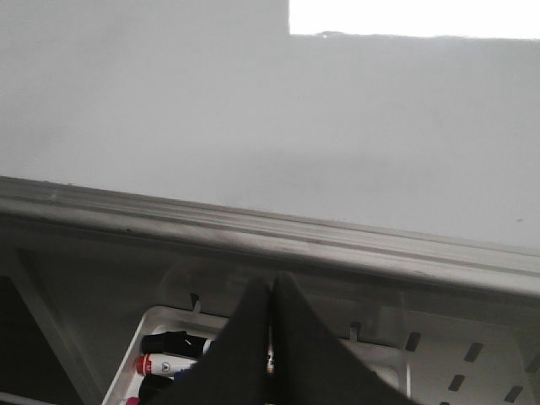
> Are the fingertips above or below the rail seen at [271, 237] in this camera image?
below
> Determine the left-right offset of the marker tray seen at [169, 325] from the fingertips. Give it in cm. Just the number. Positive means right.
-8.0
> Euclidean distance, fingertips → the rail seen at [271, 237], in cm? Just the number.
7.4
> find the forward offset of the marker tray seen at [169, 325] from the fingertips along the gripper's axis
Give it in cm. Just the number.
17.0
